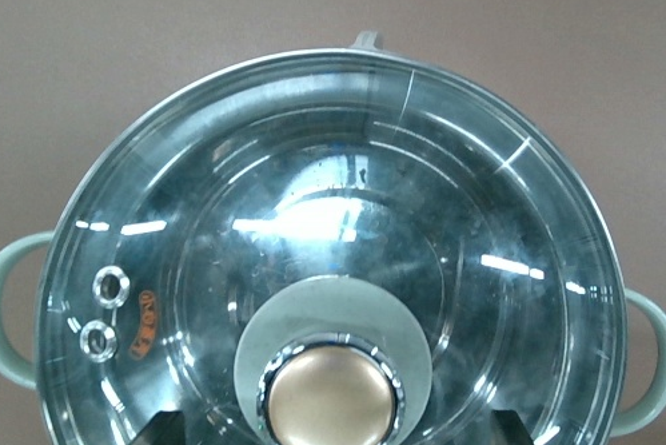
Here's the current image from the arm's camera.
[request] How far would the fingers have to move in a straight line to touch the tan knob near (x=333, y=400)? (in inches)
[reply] About 0.5 inches.
